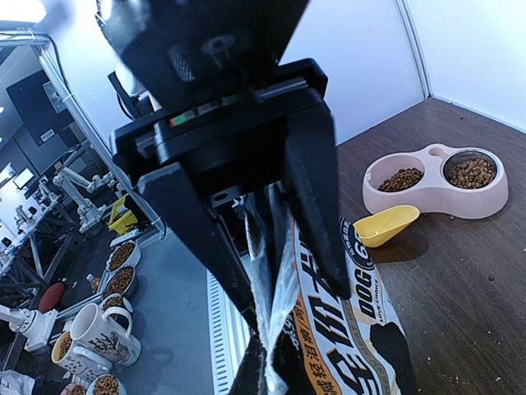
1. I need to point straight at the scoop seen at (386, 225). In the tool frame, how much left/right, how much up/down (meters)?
It's 0.199 m right and 0.135 m down in the gripper's frame.
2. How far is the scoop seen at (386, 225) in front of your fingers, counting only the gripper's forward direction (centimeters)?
Approx. 32.1 cm.
